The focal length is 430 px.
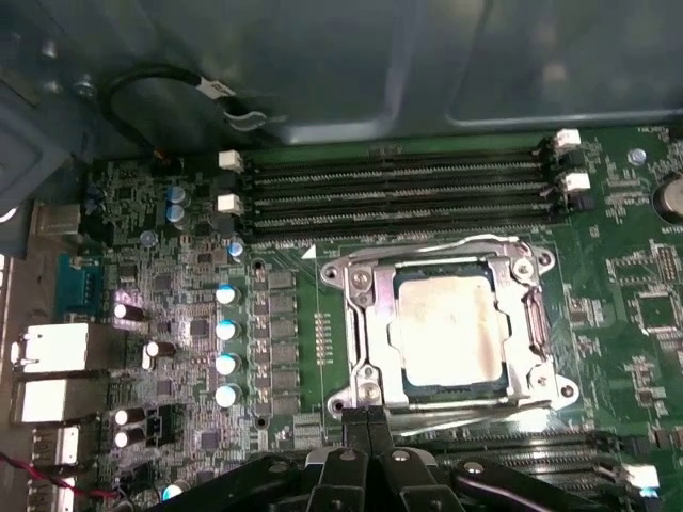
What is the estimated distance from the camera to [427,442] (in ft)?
0.551

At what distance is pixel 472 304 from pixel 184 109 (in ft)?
0.463

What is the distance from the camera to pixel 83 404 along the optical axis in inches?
6.25

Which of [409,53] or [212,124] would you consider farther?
[212,124]

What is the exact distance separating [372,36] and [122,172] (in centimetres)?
13.2

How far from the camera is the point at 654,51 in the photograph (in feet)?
0.504

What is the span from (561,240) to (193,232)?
0.165 meters

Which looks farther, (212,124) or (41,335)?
(212,124)

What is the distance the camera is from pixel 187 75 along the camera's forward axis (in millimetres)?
151

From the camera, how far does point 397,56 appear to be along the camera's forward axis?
0.150 metres

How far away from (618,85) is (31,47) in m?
0.214

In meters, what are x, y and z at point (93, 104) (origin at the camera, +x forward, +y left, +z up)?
(0.155, 0.091, 0.058)

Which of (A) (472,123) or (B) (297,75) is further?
(A) (472,123)

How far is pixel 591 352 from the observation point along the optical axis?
177 millimetres

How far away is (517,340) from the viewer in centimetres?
17.2

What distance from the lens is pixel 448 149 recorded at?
19.7 cm

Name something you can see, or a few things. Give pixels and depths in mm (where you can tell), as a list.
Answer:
- cpu cover [366, 321]: 177 mm
- thin wire lever [478, 238]

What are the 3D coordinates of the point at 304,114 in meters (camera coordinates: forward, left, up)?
(0.185, 0.015, 0.064)
